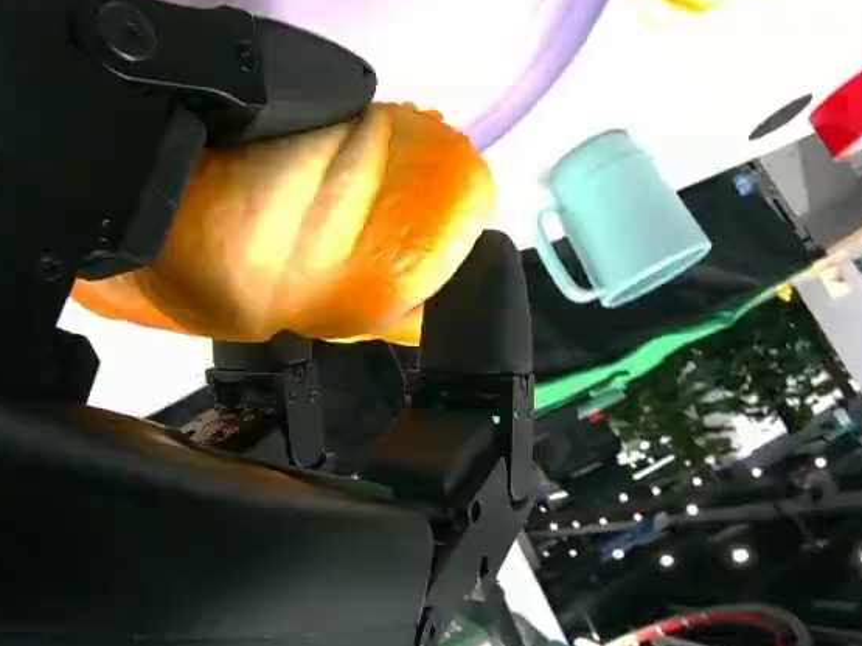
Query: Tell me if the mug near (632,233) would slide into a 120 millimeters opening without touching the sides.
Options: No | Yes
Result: Yes
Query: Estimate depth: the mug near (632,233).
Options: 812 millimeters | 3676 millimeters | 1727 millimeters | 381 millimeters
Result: 381 millimeters
